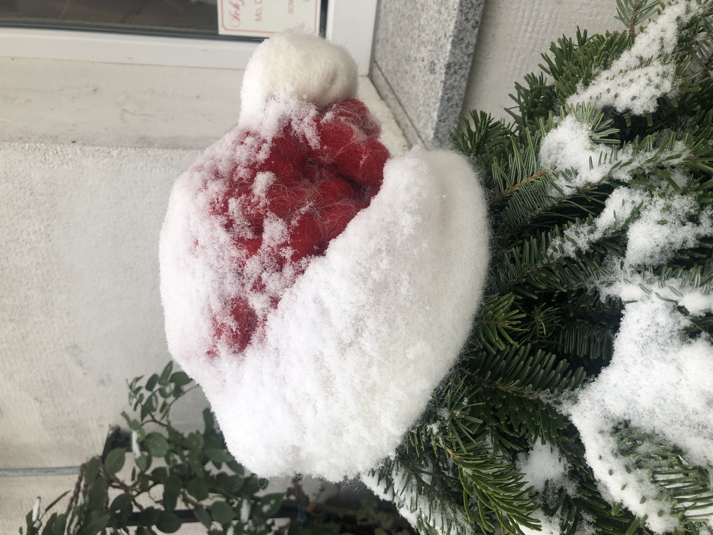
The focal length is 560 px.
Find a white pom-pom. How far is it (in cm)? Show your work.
Position in the image: (297, 71)
Endpoints: (243, 77), (357, 67)
Apparent span = √((357 - 243)² + (77 - 67)²) = 114 px
Physical span ≈ 7.1 cm
Depth = focal length · physical span / apparent span = 560 · 7.1 / 114 = 34.9 cm
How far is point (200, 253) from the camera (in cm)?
32.2
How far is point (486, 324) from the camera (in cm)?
33.2
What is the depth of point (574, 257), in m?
0.323
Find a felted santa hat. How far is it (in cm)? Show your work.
Position in the image: (316, 270)
Endpoints: (313, 38), (327, 477)
Apparent span = √((327 - 313)² + (477 - 38)²) = 439 px
Physical span ≈ 25.0 cm
Depth = focal length · physical span / apparent span = 560 · 25.0 / 439 = 31.9 cm
